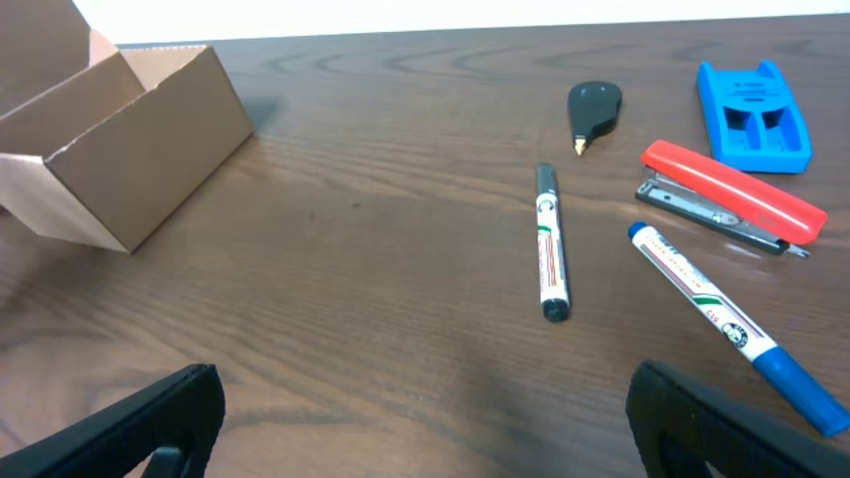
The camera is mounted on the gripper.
Poking the blue case located at (757, 128) so it moves toward the image's vertical centre line: left or right side? Answer: Right.
If you counted objects on each side of the photo's vertical midline, which side's count, left or right, would include the blue-capped marker located at (821, 410)? Answer: Right.
To wedge a folded napkin into the gap between the black-capped marker located at (550, 243) and the blue-capped marker located at (821, 410), which side of the blue-capped marker located at (821, 410) should it go against, from the camera's view: left or right? Answer: Left.
Moving the black-capped marker located at (550, 243) and the blue-capped marker located at (821, 410) only sideways so that one eclipses the other as seen from the camera, which does the eclipsing, the blue-capped marker located at (821, 410) or the black-capped marker located at (550, 243)? Answer: The blue-capped marker.
With only the camera's flash lighting them and equally reflective surfaces, which should I tell someone will look brighter, the blue-capped marker located at (821, 410) or the black-capped marker located at (550, 243)? Answer: The blue-capped marker.
